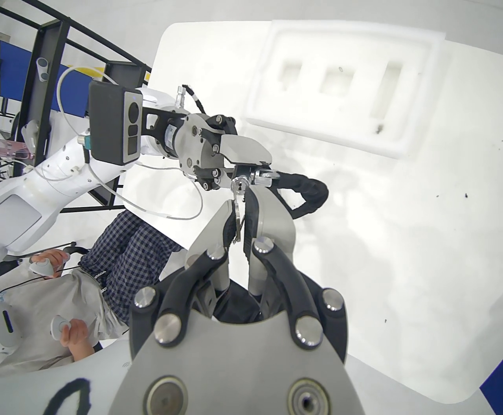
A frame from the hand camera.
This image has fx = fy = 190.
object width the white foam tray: 21.1 centimetres.
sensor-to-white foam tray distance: 31.9 centimetres.
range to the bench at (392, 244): 32.6 centimetres.
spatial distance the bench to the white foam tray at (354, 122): 22.9 centimetres.
